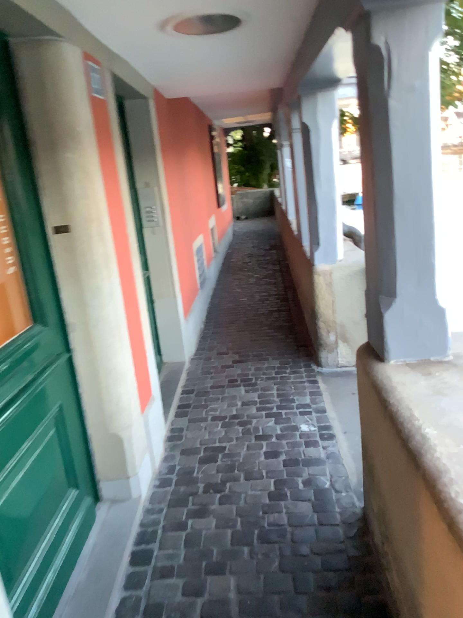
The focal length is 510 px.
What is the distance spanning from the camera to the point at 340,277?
358cm

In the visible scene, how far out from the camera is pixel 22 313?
2244mm

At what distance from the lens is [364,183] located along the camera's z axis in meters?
1.68

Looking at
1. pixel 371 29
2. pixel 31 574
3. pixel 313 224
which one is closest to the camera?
pixel 371 29

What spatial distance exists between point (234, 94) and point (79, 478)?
3070 mm

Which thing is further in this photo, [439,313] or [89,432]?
[89,432]

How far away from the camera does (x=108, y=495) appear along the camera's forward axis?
227 centimetres

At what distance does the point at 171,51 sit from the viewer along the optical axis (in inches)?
102

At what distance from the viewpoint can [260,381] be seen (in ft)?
11.7

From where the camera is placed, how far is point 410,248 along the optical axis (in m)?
1.66

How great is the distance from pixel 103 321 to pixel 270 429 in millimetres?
1222

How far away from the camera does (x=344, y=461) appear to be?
8.27 feet

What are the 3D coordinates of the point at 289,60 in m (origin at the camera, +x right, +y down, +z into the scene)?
(0.34, -1.41, 2.97)

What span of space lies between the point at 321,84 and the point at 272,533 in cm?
248

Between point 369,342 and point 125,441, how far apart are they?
3.85 ft

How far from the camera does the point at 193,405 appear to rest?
10.8 ft

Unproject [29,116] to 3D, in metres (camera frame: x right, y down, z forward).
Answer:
(-0.76, -0.70, 1.92)

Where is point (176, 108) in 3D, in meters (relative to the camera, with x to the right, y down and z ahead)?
(-0.43, -1.55, 4.08)

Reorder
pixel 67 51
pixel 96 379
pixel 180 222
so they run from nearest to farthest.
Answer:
pixel 67 51
pixel 96 379
pixel 180 222

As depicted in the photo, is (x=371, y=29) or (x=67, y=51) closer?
(x=371, y=29)

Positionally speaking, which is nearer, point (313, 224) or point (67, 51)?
point (67, 51)

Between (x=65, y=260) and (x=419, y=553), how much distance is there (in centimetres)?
159

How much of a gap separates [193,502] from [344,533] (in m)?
0.68
